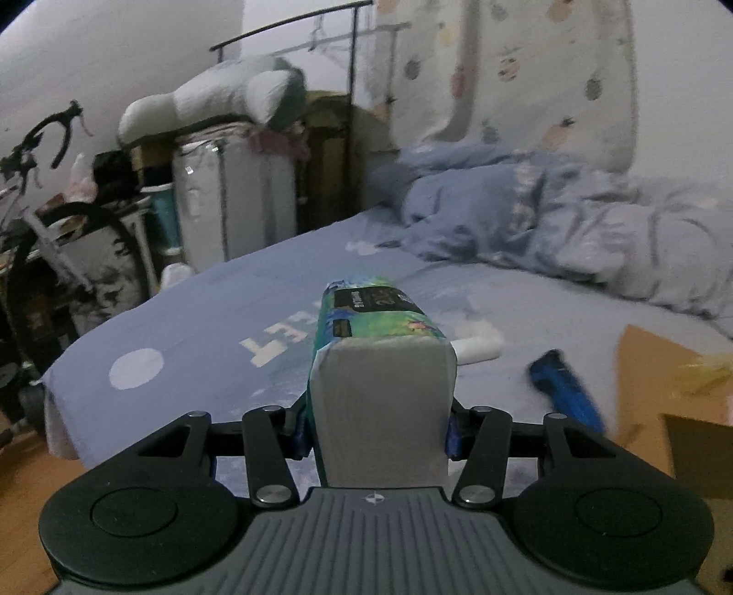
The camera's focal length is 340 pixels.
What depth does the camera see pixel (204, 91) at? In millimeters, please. 836 mm
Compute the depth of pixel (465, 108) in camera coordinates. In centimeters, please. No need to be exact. 114 cm
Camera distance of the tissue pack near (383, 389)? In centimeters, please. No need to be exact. 10 cm
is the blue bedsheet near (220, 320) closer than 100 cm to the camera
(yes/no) yes
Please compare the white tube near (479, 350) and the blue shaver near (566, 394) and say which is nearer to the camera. the blue shaver
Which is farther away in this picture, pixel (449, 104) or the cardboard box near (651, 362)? pixel (449, 104)
